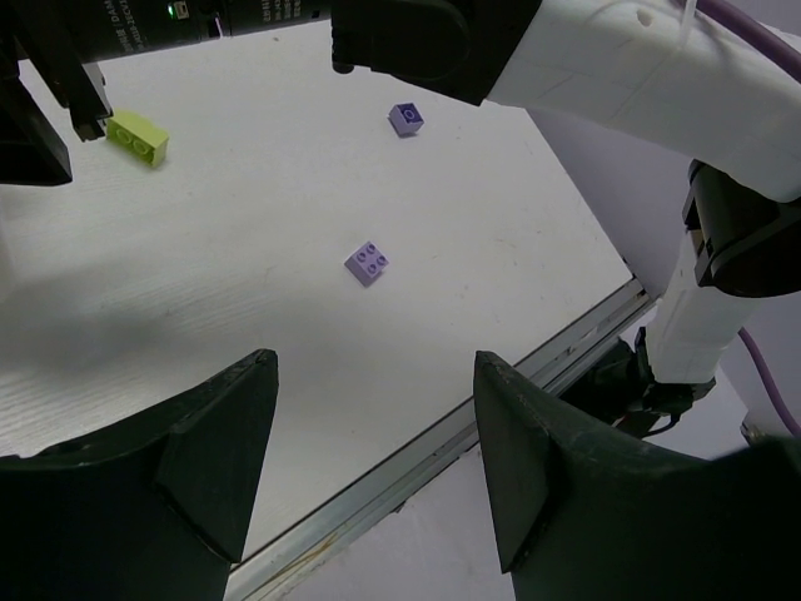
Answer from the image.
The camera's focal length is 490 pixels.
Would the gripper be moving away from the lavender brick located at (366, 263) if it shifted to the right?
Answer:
yes
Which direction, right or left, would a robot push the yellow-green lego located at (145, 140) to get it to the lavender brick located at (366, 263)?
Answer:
right
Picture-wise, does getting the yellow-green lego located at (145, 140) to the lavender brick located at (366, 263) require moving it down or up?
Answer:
down
